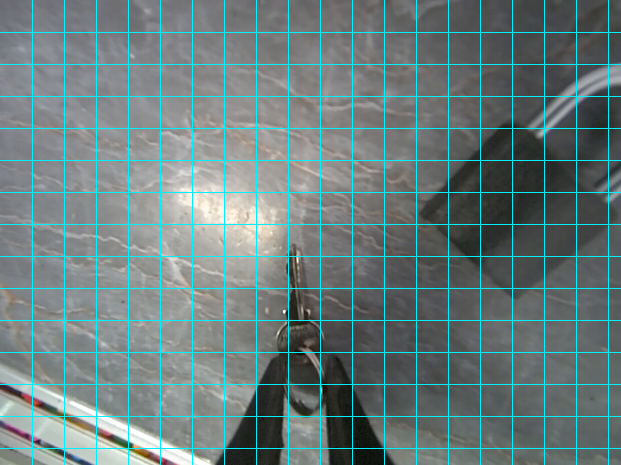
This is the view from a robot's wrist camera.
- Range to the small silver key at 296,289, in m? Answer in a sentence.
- The distance between the lens and the small silver key at 296,289 is 0.09 meters.
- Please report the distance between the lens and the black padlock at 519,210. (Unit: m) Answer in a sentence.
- Along the camera's viewing axis, the black padlock at 519,210 is 0.06 meters out.
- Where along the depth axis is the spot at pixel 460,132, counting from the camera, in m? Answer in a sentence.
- The spot at pixel 460,132 appears at a camera distance of 0.07 meters.
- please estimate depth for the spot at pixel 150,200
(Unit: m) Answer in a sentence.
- In this image, the depth of the spot at pixel 150,200 is roughly 0.09 meters.
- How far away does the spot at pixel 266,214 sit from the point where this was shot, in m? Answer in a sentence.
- Looking through the camera, the spot at pixel 266,214 is about 0.08 meters away.
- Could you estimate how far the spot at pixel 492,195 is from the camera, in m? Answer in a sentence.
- In this image, the depth of the spot at pixel 492,195 is roughly 0.06 meters.
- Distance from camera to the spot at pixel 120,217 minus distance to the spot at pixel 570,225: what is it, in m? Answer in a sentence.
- The depth gap between the spot at pixel 570,225 and the farther spot at pixel 120,217 is 0.03 meters.
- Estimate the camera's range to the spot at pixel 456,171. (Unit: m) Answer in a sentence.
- The camera depth at the spot at pixel 456,171 is 0.07 meters.
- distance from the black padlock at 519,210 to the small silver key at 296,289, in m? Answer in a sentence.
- Measured in 3D, the distance from the black padlock at 519,210 to the small silver key at 296,289 is 0.06 meters.
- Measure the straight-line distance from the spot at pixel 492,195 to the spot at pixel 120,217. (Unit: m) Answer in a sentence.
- The spot at pixel 492,195 and the spot at pixel 120,217 are 0.11 meters apart.
